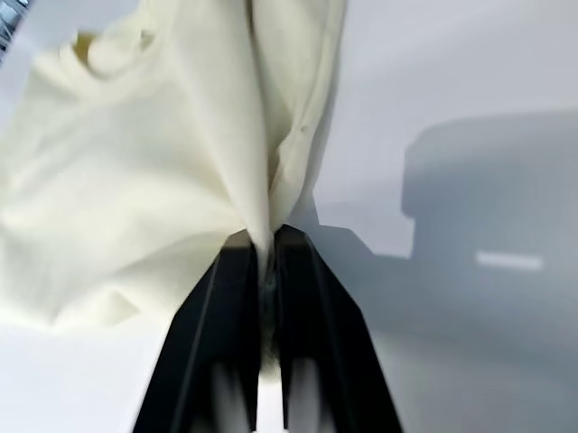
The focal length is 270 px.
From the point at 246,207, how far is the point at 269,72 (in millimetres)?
50

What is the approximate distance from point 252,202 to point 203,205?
0.025 m

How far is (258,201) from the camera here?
0.085 meters

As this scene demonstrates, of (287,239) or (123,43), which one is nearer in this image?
(287,239)

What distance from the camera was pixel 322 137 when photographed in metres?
0.099

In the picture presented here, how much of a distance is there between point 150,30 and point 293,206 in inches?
7.39

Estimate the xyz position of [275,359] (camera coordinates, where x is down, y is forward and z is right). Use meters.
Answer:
(0.038, 0.078, -0.004)

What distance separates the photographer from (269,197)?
3.50 inches

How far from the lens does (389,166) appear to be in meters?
0.089

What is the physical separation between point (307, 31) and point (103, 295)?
12.6 cm

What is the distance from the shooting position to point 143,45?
188 millimetres

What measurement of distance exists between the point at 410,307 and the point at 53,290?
0.161 meters

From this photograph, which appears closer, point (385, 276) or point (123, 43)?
point (385, 276)

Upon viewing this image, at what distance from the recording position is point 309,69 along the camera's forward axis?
0.308 feet

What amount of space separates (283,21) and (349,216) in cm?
7.4

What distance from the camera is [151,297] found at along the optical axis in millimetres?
97

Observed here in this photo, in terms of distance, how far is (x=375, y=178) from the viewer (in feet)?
0.294

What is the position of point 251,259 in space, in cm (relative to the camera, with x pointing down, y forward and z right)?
(0.8, 7.1, -1.0)

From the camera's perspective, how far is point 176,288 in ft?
0.314

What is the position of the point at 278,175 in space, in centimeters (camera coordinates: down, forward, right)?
(-1.7, 9.0, -0.3)

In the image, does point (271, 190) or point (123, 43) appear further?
point (123, 43)
